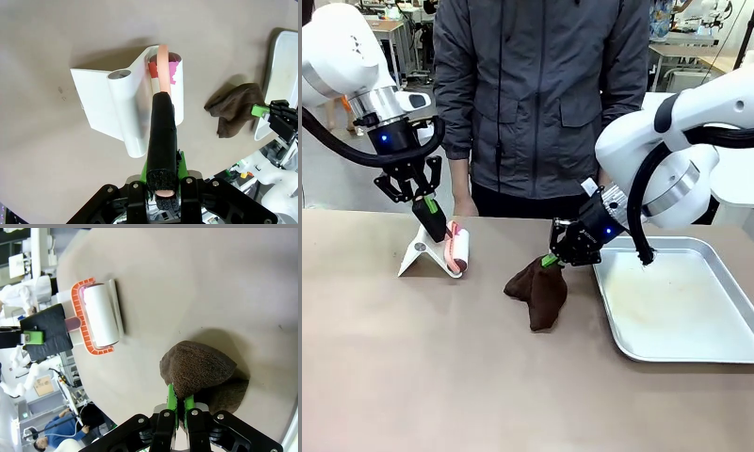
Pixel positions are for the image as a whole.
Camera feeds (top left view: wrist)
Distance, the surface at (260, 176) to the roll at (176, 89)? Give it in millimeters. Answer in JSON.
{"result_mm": 800}
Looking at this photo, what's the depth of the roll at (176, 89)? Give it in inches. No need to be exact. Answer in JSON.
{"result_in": 9}
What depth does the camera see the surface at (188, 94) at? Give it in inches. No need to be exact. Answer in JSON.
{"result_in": 12}
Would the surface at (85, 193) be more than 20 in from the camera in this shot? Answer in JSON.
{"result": false}
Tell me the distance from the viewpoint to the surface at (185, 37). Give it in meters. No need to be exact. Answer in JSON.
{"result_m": 0.24}
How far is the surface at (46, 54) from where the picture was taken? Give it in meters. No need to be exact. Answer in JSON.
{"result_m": 0.18}
